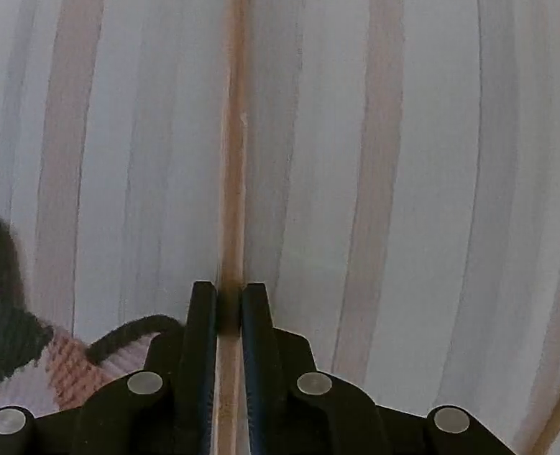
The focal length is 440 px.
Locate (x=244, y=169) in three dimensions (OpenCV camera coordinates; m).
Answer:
(-0.011, -0.018, 0.141)

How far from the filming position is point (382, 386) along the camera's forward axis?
159mm

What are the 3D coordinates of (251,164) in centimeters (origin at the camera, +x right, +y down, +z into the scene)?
(-0.9, -2.0, 14.1)

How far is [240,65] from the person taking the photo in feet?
0.445

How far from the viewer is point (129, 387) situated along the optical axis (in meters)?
0.084

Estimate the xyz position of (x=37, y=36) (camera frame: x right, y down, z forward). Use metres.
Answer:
(-0.083, -0.065, 0.127)

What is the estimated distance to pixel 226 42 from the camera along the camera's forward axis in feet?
0.440

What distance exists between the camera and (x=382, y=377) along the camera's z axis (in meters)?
0.159

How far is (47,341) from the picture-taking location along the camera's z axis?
145mm

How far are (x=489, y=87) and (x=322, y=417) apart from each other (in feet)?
0.425

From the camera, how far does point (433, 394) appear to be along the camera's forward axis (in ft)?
0.535

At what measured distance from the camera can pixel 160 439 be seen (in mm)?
76

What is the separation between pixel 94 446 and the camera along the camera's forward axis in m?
0.068
